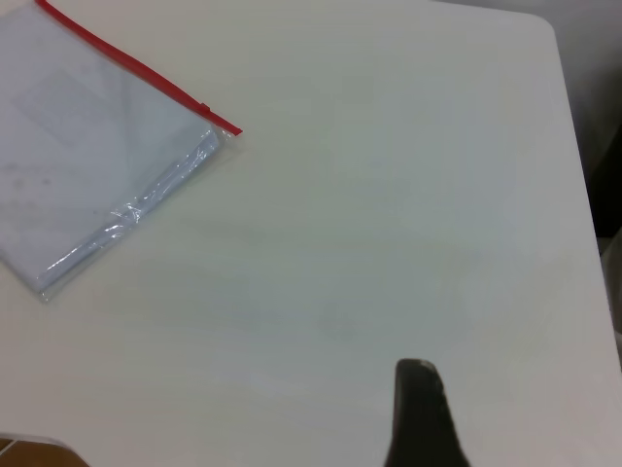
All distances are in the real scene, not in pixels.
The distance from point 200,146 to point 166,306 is 17 centimetres.
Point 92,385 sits 46 centimetres from the camera.
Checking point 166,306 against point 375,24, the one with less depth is point 166,306.
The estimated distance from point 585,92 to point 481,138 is 35 centimetres.
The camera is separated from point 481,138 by 62 centimetres.
